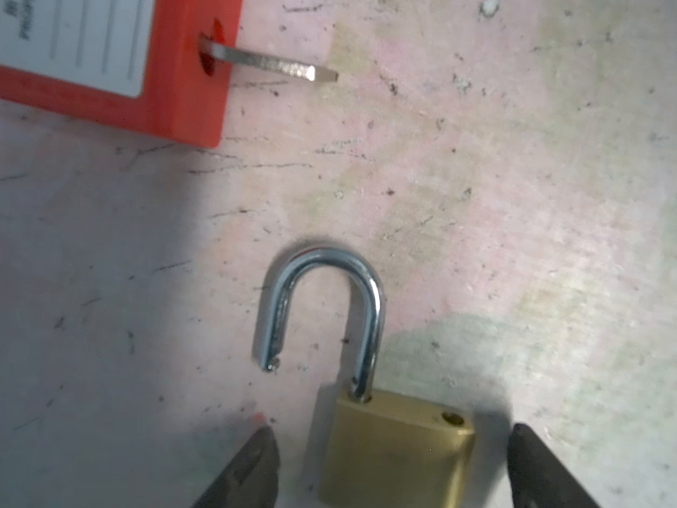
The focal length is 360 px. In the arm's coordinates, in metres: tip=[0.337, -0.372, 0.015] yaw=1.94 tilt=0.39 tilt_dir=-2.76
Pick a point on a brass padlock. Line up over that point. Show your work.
Brass padlock: pixel (397, 456)
Going straight down, the gripper lands at: (387, 443)
Error right in the picture ~ 0.003 m
Error up in the picture ~ 0.001 m
Picture right, in the arm's axes = (cos(yaw), sin(yaw)) = (cos(1.94), sin(1.94)) = (-0.361, 0.933)
Picture up, in the arm's axes = (-sin(yaw), cos(yaw)) = (-0.933, -0.361)
Move = error right * picture right + error up * picture up = 0.003 * (-0.361, 0.933) + 0.001 * (-0.933, -0.361) = (-0.002, 0.002) m
New position = tip + move = (0.337, -0.372) + (-0.002, 0.002) = (0.335, -0.370) m
Length of the move = sqrt((-0.002)**2 + 0.002**2) = 0.003 m
Lined up before moving (within 0.02 m)? 0.003 < 0.02, so yes
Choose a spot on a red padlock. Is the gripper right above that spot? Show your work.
Red padlock: pixel (94, 20)
Going straight down, the gripper lands at: (387, 443)
Error right in the picture ~ -0.054 m
Error up in the picture ~ 0.090 m
Picture right, in the arm's axes = (cos(yaw), sin(yaw)) = (cos(1.94), sin(1.94)) = (-0.361, 0.933)
Picture up, in the arm's axes = (-sin(yaw), cos(yaw)) = (-0.933, -0.361)
Move = error right * picture right + error up * picture up = -0.054 * (-0.361, 0.933) + 0.090 * (-0.933, -0.361) = (-0.064, -0.083) m
New position = tip + move = (0.337, -0.372) + (-0.064, -0.083) = (0.273, -0.455) m
Length of the move = sqrt((-0.064)**2 + (-0.083)**2) = 0.105 m
Lined up (within 0.02 m)? 0.105 >= 0.02, so no
